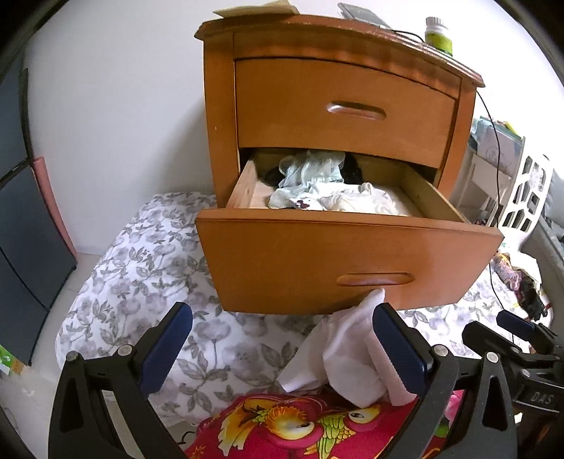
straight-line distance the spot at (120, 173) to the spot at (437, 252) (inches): 42.9
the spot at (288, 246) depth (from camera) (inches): 7.6
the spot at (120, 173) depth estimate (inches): 28.8
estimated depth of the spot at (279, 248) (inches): 7.7
